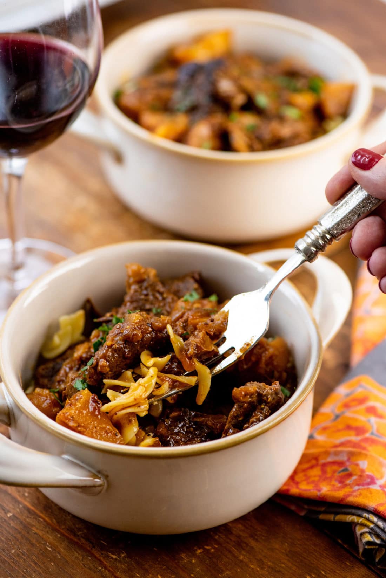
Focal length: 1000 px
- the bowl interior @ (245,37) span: 14.5 cm
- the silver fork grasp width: 2.2 cm
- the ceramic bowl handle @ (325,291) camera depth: 42.4 cm
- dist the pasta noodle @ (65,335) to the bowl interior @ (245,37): 27.2 cm
